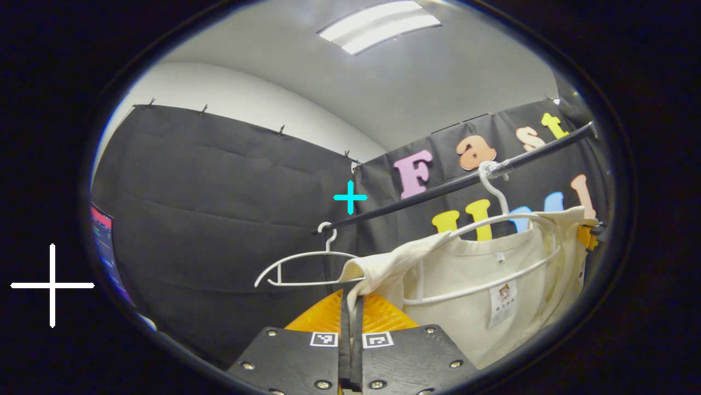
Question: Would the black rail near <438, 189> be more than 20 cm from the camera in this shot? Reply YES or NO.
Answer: YES

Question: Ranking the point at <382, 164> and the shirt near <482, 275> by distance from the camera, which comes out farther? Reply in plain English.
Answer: The point at <382, 164> is further away.

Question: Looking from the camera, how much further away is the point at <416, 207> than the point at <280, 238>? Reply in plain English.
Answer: Estimated 16.4 cm.

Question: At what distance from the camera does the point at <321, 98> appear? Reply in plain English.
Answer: The point at <321, 98> sits about 222.2 cm away.

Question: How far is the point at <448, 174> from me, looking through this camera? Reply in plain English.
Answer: The depth is 101.1 cm.

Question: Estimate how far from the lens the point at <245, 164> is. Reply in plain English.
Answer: It's roughly 92.8 cm from the lens.

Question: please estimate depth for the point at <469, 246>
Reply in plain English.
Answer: I'd estimate 18.1 cm.

